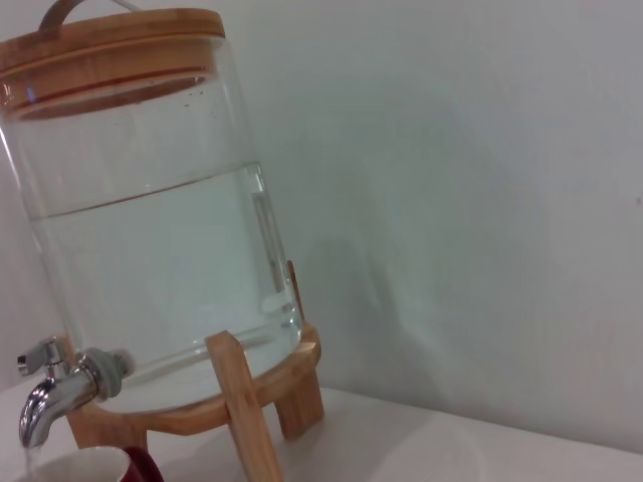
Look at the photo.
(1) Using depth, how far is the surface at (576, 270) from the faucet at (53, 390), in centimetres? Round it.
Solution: Just about 32 centimetres.
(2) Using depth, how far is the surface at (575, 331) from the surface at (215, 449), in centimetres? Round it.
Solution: Just about 31 centimetres.
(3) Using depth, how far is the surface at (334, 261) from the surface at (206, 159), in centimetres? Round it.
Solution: Just about 20 centimetres.
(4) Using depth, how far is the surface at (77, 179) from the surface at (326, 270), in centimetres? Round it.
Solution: Just about 25 centimetres.
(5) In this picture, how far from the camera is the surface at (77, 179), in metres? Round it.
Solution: Approximately 0.34 metres.
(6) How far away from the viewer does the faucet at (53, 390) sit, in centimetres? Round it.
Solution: Its depth is about 35 centimetres.
